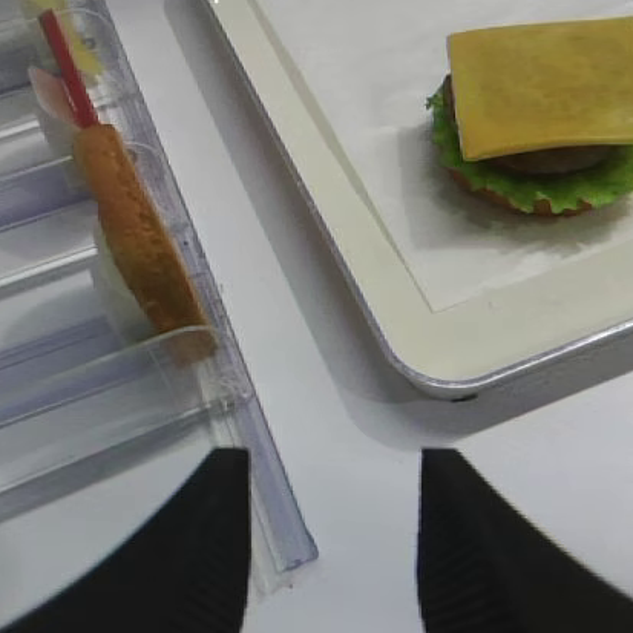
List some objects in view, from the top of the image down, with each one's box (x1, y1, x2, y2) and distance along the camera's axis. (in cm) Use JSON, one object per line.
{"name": "bread slice", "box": [74, 124, 216, 362], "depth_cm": 25.2}
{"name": "bread slice", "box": [448, 169, 593, 218], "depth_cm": 33.8}

